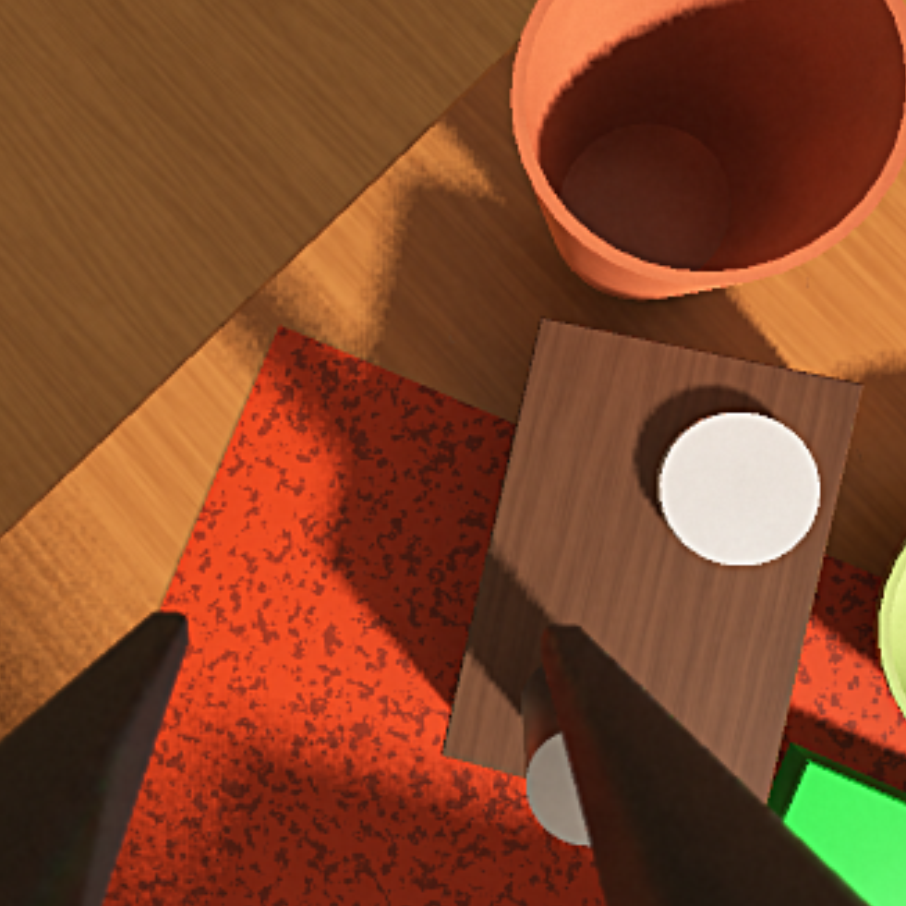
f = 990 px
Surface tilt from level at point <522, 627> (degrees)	0
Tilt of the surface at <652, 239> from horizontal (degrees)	0
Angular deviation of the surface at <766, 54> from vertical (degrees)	7
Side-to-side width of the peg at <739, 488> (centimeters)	4.1
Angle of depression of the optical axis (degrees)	87
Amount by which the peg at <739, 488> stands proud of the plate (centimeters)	0.7
